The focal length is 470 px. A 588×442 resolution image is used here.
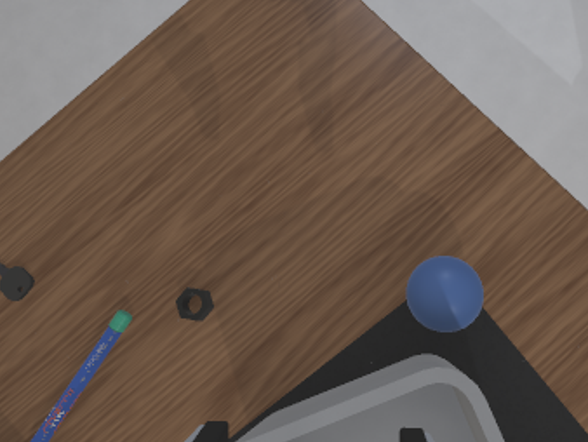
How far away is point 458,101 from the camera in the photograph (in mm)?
301

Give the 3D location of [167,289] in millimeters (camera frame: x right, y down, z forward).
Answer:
(-80, 46, 316)

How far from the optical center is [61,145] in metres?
0.355

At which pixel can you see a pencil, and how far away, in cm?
(75, 387), 30.5 cm

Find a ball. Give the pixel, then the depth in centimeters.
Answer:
(444, 294), 23.6 centimeters

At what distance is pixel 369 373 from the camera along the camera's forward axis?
277 millimetres

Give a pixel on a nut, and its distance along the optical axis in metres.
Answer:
(185,303), 0.305 metres

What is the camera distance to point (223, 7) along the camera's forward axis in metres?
0.352

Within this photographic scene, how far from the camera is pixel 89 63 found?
1.233 metres

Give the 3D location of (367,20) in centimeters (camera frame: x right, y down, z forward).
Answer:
(5.4, -14.0, 32.6)

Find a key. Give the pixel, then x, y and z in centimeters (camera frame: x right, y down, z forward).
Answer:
(13, 281), at (-18.7, 4.1, 33.6)

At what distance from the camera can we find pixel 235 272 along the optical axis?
308 millimetres

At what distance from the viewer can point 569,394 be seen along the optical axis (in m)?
0.252

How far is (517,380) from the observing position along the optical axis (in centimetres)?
25.8
